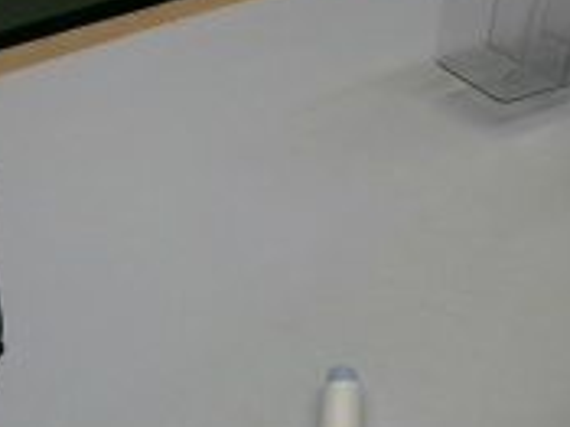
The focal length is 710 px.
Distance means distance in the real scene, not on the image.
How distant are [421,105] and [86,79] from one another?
0.217 m

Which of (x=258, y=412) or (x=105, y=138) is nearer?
(x=258, y=412)

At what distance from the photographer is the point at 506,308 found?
0.265 meters

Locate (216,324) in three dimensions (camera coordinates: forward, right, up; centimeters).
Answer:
(26.5, -2.6, -4.2)

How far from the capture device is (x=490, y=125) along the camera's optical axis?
1.261ft

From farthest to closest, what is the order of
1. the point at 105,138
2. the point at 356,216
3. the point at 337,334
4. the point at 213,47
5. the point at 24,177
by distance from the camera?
the point at 213,47, the point at 105,138, the point at 24,177, the point at 356,216, the point at 337,334

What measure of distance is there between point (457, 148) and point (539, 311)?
0.125m

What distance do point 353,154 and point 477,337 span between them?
0.456 ft

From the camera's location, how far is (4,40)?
5.848ft

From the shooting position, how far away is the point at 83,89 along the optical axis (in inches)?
17.70

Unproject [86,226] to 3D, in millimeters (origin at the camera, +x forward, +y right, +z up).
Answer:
(323, -91, -6)

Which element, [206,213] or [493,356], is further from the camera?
[206,213]

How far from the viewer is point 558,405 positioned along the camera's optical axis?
226mm

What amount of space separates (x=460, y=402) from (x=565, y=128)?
20.4 centimetres

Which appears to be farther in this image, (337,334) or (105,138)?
(105,138)

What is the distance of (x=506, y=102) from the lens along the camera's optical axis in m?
0.402

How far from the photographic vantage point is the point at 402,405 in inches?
8.99

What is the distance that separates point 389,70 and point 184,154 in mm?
153

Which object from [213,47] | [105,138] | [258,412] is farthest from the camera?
[213,47]

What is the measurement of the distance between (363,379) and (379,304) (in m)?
0.039

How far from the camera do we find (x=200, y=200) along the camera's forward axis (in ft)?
1.108

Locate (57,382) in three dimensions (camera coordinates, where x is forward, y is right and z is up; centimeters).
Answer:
(24.3, -8.0, -5.9)

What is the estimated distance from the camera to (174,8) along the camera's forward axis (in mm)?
623
